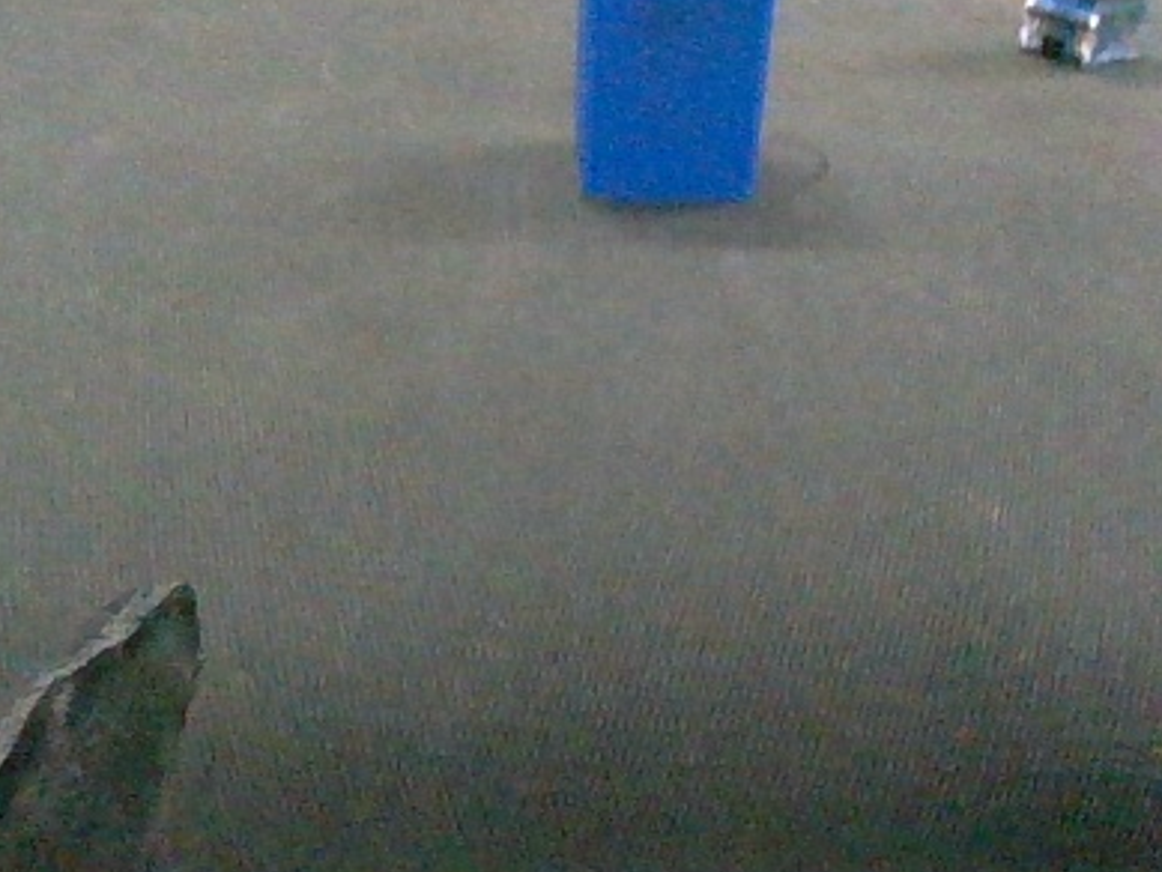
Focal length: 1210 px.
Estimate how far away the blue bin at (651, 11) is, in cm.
29.9
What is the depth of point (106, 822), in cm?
8.5
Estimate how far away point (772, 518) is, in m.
0.218
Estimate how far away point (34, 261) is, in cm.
28.8
